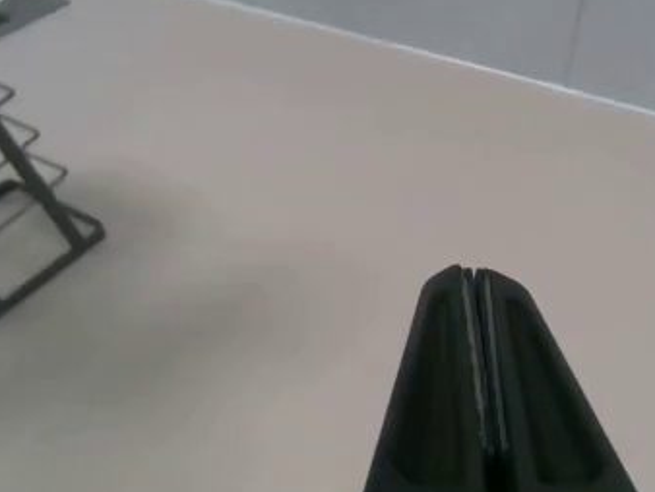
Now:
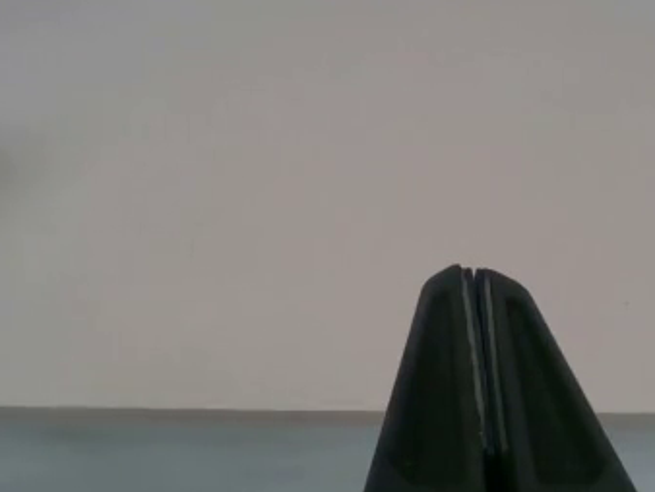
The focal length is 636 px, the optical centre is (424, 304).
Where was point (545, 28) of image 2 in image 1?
out of view
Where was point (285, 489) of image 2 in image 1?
out of view
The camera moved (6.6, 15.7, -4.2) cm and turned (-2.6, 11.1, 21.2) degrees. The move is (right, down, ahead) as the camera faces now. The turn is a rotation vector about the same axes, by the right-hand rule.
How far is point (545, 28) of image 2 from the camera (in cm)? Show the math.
In image 1: out of view, so can't triangulate
Depth by eye ~ 60.9 cm
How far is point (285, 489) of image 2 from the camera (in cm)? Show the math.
In image 1: out of view, so can't triangulate
Depth by eye ~ 45.4 cm
